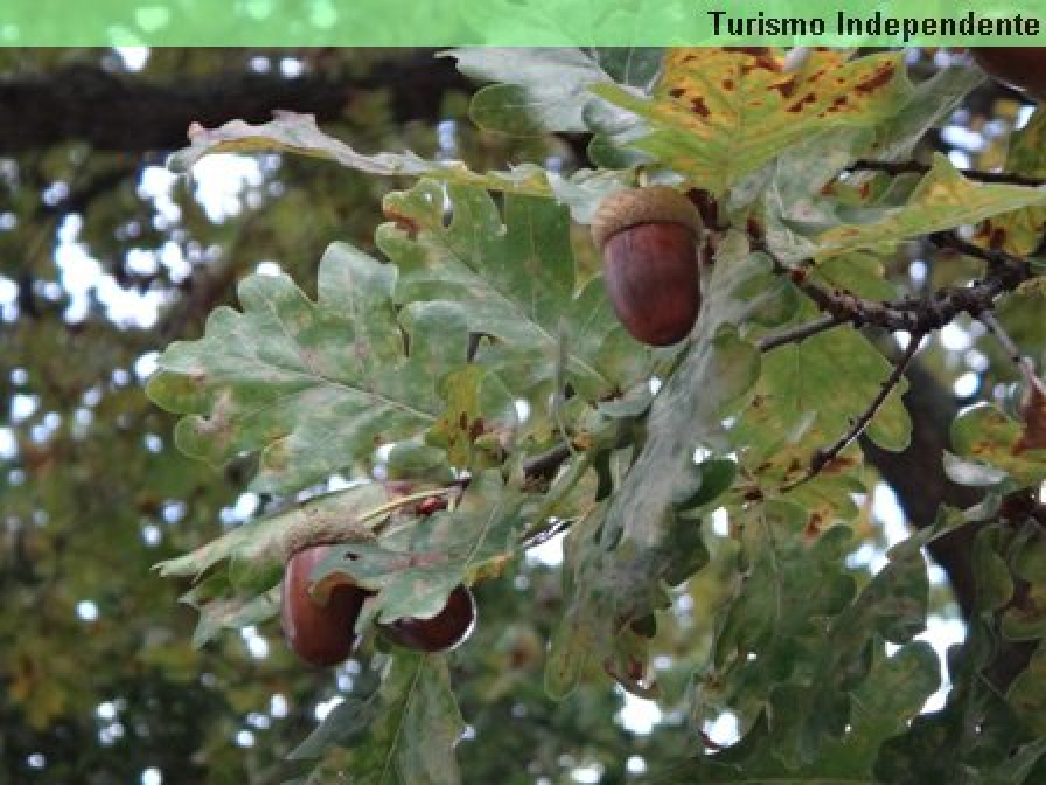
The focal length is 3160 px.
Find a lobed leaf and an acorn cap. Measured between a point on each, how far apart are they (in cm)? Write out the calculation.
Lobed leaf: pixel (309, 374), depth ≈ 65.8 cm
Acorn cap: pixel (643, 211), depth ≈ 55.4 cm
Gap across the image ≈ 7.1 cm
Depth gap = 65.8 - 55.4 = 10.4 cm
Straight-line distance = √(gap across the image² + depth gap²) = √(7.1² + 10.4²) = 12.6 cm
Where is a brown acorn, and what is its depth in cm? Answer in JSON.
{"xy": [650, 260], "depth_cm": 54.7}
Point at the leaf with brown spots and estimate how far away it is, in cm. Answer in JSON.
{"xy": [755, 106], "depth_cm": 54.1}
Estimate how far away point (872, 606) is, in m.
0.606
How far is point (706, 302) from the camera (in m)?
0.561
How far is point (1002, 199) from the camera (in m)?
0.525
